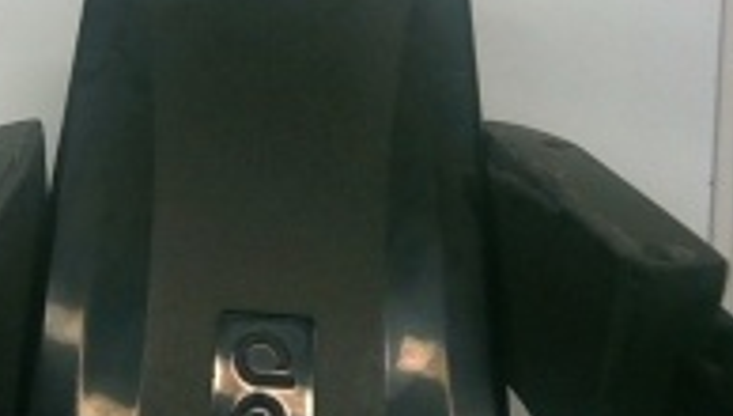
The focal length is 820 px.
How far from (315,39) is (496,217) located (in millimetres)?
30

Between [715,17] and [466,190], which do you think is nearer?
[466,190]

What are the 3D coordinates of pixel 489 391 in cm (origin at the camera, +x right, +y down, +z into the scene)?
(1.2, 1.8, 8.5)

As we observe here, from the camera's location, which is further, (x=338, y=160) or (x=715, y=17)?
(x=715, y=17)

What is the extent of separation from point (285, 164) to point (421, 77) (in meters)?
0.02

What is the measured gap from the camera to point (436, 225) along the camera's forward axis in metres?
0.09

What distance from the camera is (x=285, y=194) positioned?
8.9 centimetres

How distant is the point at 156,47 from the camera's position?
95mm

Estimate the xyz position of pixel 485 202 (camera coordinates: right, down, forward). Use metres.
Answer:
(0.013, -0.001, 0.095)

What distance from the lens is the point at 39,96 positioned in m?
0.13

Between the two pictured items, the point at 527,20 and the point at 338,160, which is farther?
the point at 527,20

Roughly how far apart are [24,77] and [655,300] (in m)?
0.10

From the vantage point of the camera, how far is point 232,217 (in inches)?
3.41

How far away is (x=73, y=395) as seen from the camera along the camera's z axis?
0.249 feet

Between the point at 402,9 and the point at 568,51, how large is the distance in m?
0.06

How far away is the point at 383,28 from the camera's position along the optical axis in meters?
0.10

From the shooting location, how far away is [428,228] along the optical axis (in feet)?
0.30

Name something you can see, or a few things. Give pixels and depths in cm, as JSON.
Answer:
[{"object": "black eraser", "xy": [258, 289], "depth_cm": 8.3}]
